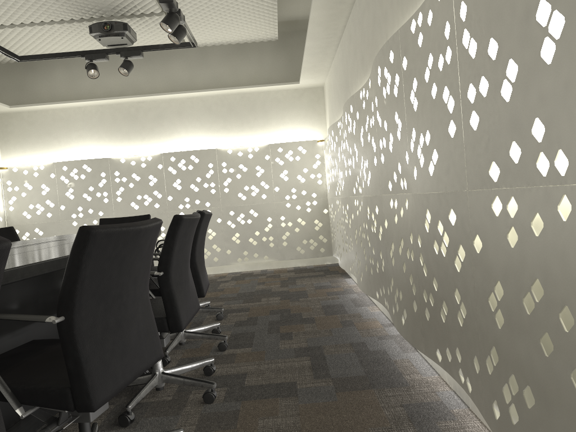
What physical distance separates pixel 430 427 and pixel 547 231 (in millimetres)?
891

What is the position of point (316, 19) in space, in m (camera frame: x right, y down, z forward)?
(0.20, -1.38, 3.52)

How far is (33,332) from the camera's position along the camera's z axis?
1892 millimetres

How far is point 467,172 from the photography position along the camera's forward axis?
1.39 m

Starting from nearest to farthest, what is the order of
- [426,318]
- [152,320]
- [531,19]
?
[531,19] < [152,320] < [426,318]

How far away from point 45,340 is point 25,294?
31cm

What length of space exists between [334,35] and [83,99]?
126 inches

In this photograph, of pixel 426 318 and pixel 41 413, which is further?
pixel 426 318

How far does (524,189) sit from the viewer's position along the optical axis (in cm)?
111

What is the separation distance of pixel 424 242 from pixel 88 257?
1.17 m

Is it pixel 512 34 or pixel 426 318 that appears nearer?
pixel 512 34

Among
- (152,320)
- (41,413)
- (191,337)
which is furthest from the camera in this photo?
(191,337)

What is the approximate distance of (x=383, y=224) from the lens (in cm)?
259

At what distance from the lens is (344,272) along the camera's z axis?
16.4 ft

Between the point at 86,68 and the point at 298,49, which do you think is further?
the point at 298,49

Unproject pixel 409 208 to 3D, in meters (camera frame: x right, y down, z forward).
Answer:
(0.51, -0.03, 2.09)

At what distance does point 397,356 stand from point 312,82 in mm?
3762

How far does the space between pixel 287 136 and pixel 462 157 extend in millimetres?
4362

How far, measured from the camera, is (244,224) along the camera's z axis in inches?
218

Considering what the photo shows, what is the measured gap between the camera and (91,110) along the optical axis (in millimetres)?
5636

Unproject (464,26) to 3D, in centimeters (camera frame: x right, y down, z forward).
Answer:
(46, -50, 131)

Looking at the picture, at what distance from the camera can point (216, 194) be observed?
5544mm

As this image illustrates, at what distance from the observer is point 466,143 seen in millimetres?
1377
